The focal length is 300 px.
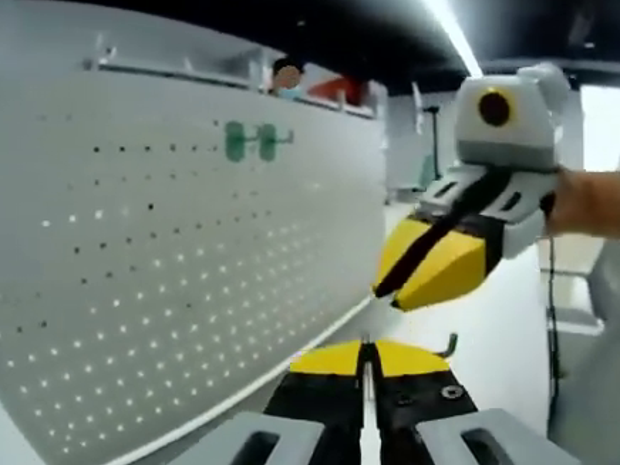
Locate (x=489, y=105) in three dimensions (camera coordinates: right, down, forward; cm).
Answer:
(11.2, -7.9, 15.4)

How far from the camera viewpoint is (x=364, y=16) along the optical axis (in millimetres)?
2870

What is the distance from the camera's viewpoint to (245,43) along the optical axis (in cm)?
308.7

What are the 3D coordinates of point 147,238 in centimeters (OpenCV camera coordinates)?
(-15.0, 0.9, 24.9)

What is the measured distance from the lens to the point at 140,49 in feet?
7.08

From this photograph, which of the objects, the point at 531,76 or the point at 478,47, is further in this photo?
the point at 478,47

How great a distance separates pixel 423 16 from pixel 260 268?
3.76 meters

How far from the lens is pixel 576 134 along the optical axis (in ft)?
11.12

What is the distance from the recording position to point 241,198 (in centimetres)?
33.4

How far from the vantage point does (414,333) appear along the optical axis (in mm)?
486

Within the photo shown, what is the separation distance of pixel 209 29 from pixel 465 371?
11.915 ft

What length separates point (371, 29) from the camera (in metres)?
3.16

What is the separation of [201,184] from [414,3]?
3512 millimetres

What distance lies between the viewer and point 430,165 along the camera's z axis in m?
2.24

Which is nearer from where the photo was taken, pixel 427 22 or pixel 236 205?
pixel 236 205

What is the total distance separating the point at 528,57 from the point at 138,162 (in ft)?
17.34

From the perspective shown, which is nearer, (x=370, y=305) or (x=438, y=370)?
(x=438, y=370)
